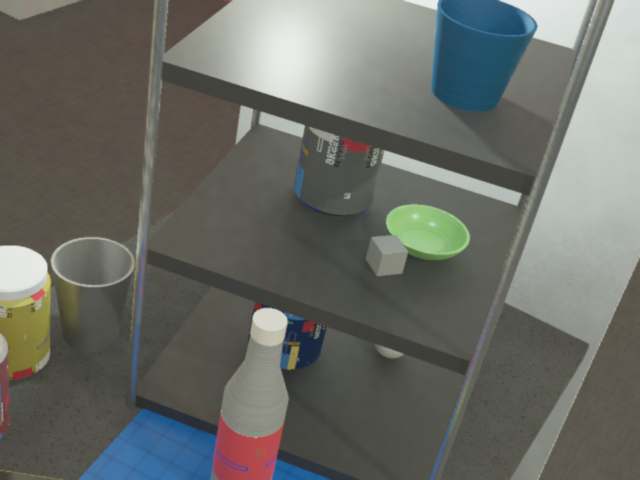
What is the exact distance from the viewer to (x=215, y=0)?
375.2 cm

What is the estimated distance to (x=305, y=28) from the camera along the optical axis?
0.891 metres

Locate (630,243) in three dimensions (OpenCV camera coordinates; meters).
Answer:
(0.381, 0.004, 1.151)

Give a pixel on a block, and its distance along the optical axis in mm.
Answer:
(386, 255), 910 mm

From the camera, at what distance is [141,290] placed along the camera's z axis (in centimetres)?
92.2

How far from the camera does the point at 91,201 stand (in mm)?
2491

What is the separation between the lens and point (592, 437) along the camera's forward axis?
6.844ft

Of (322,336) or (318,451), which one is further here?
(322,336)

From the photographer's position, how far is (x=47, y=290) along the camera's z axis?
38.76 inches

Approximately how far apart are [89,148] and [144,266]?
1.886 meters

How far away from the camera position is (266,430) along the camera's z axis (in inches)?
33.68

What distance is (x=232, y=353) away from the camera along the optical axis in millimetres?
1086

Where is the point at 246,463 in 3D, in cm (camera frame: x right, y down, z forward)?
(-6.9, 20.9, 87.7)

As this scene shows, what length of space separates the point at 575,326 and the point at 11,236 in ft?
5.051

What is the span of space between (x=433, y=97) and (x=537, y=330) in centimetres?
53.1

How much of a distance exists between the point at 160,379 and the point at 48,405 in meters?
0.121

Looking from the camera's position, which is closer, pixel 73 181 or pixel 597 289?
pixel 597 289

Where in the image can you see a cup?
(476, 54)

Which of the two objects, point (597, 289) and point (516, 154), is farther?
point (597, 289)
